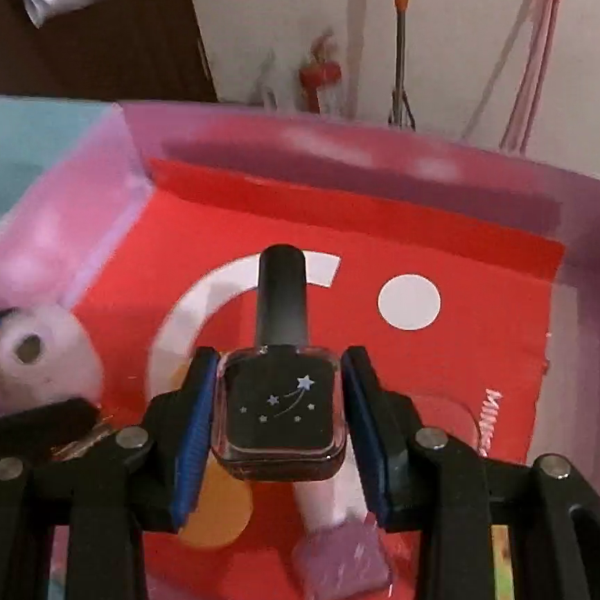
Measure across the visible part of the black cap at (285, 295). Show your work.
True size ≈ 1.4 cm
Edge pixels: (258, 295), (306, 296)
Size in pixels = √((306 - 258)² + (296 - 295)²) = 48 px
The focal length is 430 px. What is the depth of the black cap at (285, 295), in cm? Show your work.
Distance = focal length · true size / size in pixels = 430 · 1.4 / 48 = 12.5 cm
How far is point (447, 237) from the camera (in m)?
0.211
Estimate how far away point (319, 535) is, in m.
0.133
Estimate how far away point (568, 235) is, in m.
0.190
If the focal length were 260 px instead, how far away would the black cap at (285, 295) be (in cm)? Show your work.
Distance = focal length · true size / size in pixels = 260 · 1.4 / 48 = 7.6 cm
